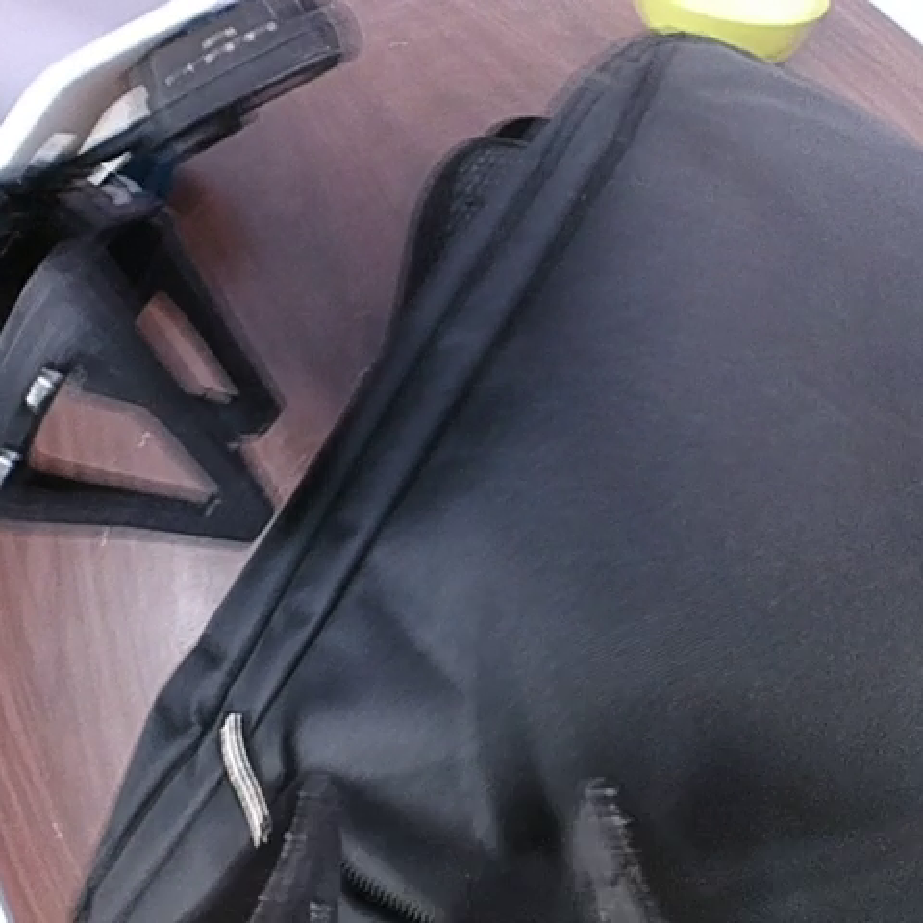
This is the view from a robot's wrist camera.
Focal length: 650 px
### Gust hitting the bag located at [641, 610] on its outward-facing side: would it move left or right in the photo?
left

### Mirror this picture across its horizontal midline: is the bag located at [641, 610] now right or left of centre?
right

